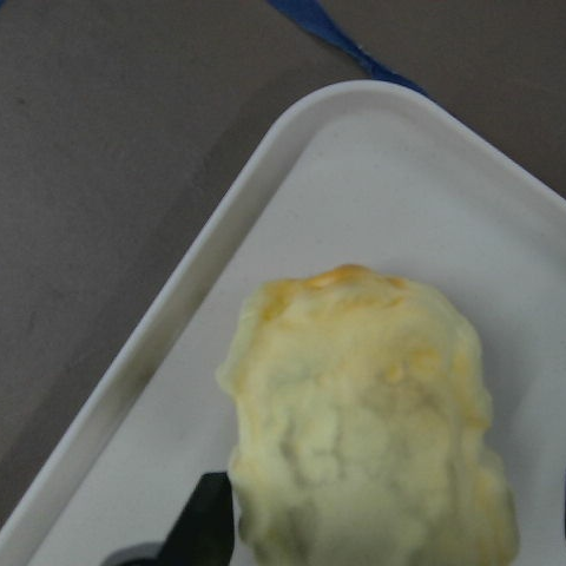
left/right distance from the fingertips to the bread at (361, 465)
Left 1.1 centimeters.
